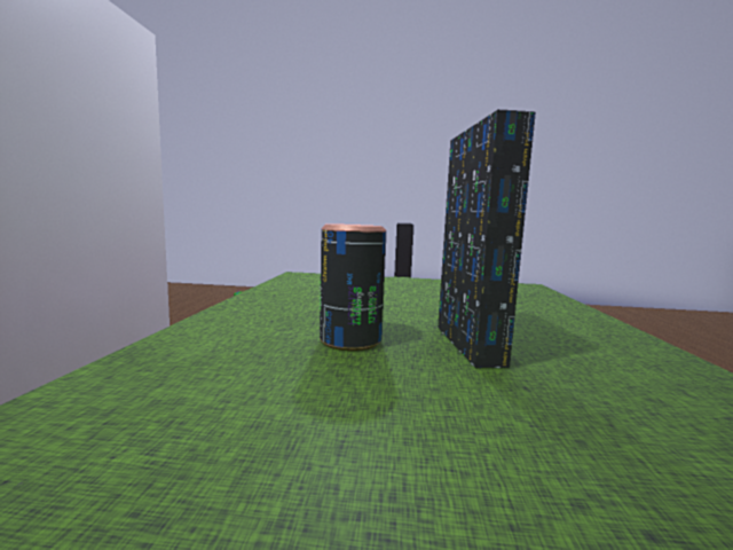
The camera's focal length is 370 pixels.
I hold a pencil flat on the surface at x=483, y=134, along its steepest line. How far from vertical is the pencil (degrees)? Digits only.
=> 0
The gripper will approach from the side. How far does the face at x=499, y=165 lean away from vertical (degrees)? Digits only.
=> 0
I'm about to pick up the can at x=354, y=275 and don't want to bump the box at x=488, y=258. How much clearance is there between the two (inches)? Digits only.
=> 2.9
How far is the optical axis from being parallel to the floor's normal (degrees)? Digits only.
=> 81
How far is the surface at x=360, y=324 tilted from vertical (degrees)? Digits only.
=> 0
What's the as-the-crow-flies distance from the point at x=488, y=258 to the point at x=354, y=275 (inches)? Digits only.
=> 4.7
